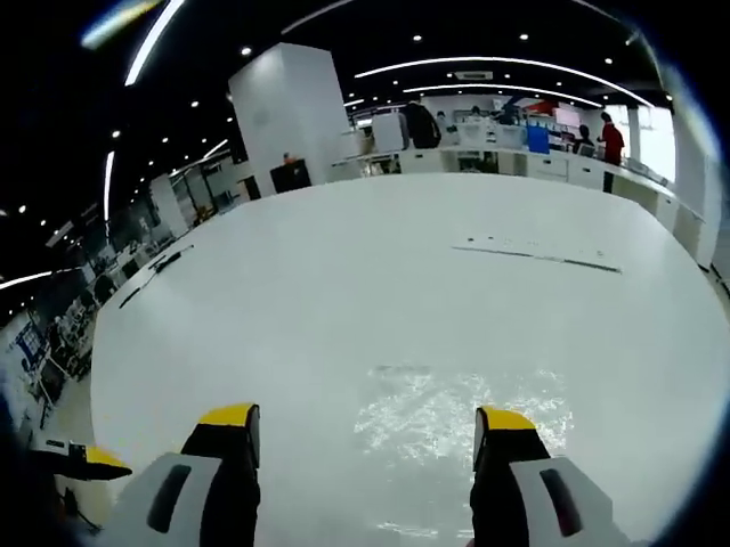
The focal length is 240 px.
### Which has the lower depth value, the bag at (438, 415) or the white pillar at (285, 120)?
bag

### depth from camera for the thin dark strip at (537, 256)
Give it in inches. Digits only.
11.1

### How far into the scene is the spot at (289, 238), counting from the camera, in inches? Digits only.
20.9

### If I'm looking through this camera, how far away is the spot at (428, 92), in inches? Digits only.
157.9

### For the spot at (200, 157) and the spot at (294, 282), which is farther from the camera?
spot at (200, 157)

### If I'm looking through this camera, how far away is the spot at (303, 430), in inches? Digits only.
6.5

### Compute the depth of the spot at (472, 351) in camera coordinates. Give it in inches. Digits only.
7.7

